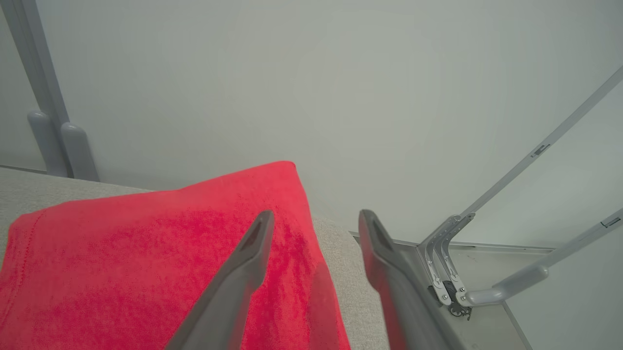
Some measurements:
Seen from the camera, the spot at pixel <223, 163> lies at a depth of 54.0 centimeters.
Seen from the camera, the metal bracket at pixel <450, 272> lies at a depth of 79.6 centimeters.
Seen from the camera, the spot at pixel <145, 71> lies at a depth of 39.8 centimeters.
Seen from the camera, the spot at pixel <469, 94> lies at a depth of 45.0 centimeters.
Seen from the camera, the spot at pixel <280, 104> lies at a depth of 45.3 centimeters.
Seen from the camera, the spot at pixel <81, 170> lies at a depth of 50.8 centimeters.
